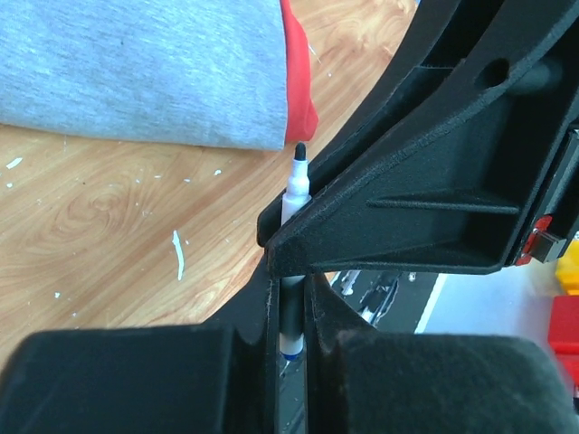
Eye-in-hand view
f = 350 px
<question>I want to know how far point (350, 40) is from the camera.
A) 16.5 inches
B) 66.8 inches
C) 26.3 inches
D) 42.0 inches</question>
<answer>A</answer>
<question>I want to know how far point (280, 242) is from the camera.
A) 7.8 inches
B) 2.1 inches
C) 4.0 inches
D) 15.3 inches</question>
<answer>C</answer>
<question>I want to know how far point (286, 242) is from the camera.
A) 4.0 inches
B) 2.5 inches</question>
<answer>A</answer>
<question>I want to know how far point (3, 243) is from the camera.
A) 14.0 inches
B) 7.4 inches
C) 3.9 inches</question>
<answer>B</answer>
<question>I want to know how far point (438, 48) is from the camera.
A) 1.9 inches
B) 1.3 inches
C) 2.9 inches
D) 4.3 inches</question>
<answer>D</answer>
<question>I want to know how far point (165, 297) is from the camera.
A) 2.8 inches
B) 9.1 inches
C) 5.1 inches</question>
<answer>B</answer>
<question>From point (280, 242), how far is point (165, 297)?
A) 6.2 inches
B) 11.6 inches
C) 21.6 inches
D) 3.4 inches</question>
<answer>A</answer>
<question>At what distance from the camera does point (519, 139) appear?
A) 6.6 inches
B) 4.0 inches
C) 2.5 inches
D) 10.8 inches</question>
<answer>B</answer>
